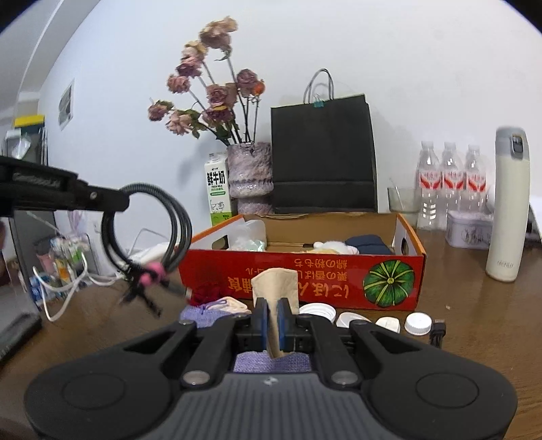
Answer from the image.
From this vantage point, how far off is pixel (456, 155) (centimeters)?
47.3
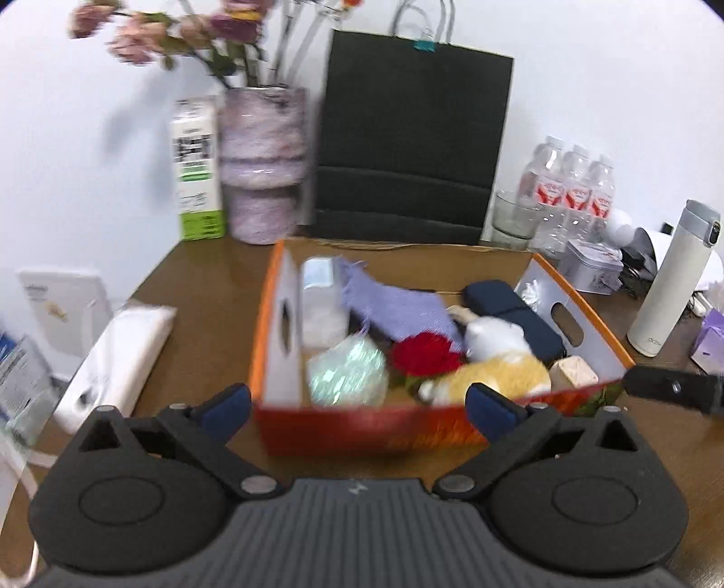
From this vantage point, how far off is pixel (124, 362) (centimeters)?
24.5
